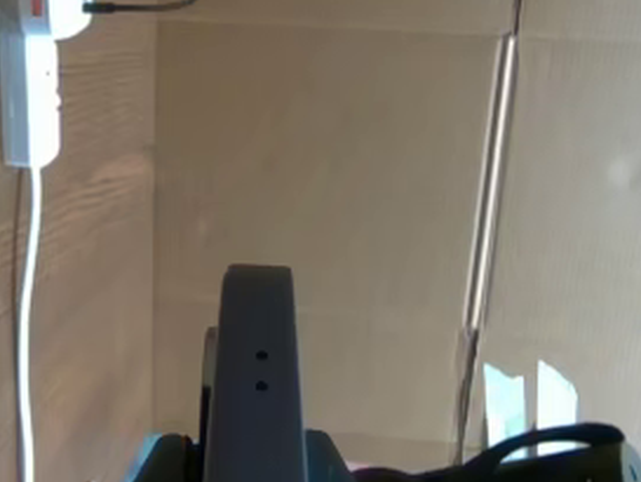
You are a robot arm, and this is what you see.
Operator: How far does the point at (567, 299) lie from the point of view of this shot?
A) 1.71 metres B) 1.04 metres
Robot: B) 1.04 metres
Operator: Say which is more distant from the camera: the point at (480, 386) or the point at (273, 436).
A) the point at (273, 436) B) the point at (480, 386)
Robot: B) the point at (480, 386)
Operator: Work out how far the point at (3, 5) is from the camera's viewpoint.
A) 0.07 metres B) 0.53 metres C) 0.14 metres D) 0.27 metres
Robot: B) 0.53 metres
